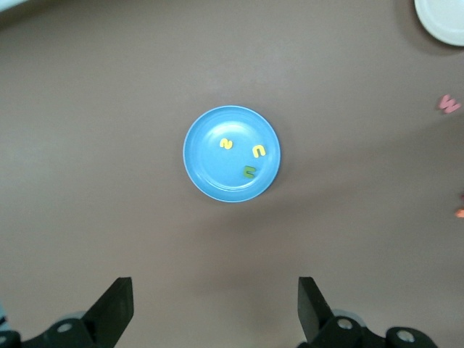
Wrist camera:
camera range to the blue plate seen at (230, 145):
0.58 meters
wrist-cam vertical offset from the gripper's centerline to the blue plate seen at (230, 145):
Up by 0.09 meters
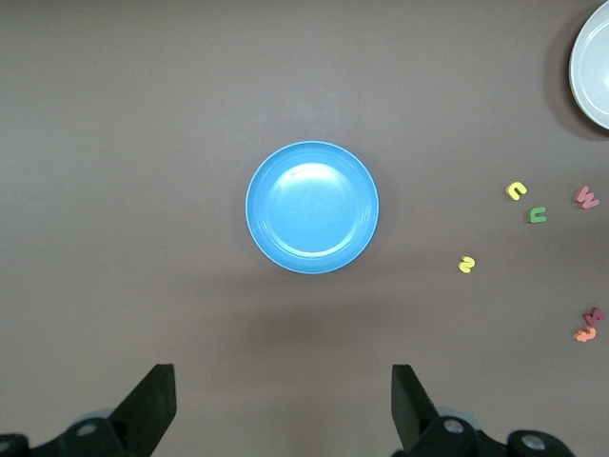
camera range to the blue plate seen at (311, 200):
0.56 meters
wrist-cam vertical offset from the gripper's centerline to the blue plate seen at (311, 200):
Up by 0.08 meters
